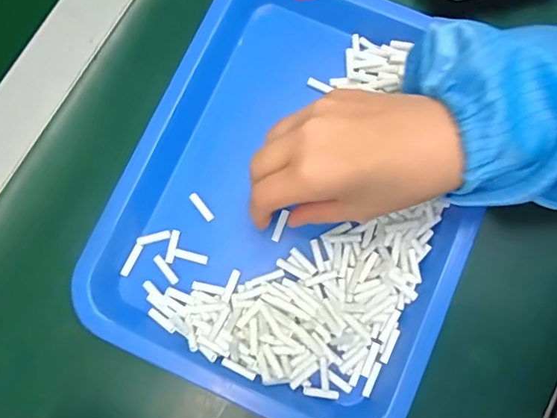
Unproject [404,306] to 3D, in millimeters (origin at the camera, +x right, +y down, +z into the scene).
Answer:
(83, 64, 318)

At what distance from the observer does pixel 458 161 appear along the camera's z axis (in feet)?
0.780

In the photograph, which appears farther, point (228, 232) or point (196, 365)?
point (228, 232)

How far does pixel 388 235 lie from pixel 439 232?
0.035m

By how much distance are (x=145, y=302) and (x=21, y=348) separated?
0.303 ft

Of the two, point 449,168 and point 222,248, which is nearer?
point 449,168

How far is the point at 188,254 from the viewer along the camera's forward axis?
33.2 cm

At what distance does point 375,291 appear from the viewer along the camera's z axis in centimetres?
31.4

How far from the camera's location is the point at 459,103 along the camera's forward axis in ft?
0.768

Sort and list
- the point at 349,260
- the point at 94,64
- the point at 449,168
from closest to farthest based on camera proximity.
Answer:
the point at 449,168 < the point at 349,260 < the point at 94,64

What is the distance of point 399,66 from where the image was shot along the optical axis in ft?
1.099

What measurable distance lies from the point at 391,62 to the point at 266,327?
202 millimetres

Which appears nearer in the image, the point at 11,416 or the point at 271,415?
the point at 271,415

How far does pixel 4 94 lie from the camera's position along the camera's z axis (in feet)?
1.179

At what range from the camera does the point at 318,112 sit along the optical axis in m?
0.254

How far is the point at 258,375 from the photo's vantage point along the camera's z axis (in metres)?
0.305

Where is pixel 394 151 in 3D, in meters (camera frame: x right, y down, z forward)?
(0.058, -0.029, 0.237)

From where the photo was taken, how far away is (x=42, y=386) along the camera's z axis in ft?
1.114

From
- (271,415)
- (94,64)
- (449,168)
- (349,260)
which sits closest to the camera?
(449,168)

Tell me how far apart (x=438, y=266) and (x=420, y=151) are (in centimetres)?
11.2

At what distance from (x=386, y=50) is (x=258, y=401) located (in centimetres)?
25.1

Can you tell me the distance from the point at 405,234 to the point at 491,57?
130mm

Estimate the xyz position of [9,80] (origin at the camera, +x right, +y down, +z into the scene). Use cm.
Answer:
(-19.8, -9.5, 35.8)
